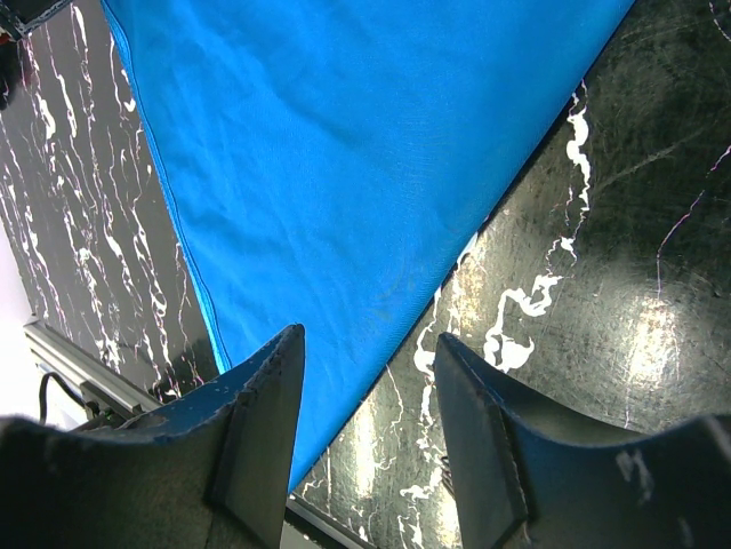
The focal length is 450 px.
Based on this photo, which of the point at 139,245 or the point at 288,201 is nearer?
the point at 288,201

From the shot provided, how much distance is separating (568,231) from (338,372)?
16.7cm

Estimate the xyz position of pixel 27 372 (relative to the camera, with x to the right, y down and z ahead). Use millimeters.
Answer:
(-579, 157, 748)

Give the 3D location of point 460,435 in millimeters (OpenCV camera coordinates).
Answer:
(20, 35, 100)

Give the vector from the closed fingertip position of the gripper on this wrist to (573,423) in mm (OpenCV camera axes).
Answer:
(35, 4, -78)

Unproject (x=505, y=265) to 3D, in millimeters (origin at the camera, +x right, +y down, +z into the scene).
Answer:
(61, -6, 202)

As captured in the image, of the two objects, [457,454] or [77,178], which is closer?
[457,454]

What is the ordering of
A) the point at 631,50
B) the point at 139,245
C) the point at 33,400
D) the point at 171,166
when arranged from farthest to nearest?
the point at 33,400, the point at 139,245, the point at 171,166, the point at 631,50

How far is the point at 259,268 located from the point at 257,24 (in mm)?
145

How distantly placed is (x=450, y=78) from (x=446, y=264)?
8.3cm

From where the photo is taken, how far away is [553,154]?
175 mm

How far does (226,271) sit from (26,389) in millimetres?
669

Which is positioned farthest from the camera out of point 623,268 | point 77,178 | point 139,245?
point 77,178

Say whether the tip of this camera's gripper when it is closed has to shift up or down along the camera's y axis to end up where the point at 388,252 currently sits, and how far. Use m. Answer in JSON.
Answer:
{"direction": "up", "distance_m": 0.033}

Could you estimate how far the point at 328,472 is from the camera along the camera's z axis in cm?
34.0

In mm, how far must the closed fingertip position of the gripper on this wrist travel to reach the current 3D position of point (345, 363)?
137

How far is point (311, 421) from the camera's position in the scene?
0.322 m

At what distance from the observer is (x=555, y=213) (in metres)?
0.182

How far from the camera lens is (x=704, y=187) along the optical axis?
0.150 metres

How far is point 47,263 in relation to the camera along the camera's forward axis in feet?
1.856

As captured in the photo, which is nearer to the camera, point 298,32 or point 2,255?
point 298,32

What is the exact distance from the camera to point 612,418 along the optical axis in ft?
0.639

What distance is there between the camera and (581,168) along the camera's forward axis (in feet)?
0.559

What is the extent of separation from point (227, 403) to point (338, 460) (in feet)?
0.871

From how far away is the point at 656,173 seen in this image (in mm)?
157

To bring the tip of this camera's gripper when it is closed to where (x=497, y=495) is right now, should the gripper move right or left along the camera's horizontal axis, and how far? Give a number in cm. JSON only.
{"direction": "right", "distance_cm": 2.2}

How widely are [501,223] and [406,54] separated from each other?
0.085 meters
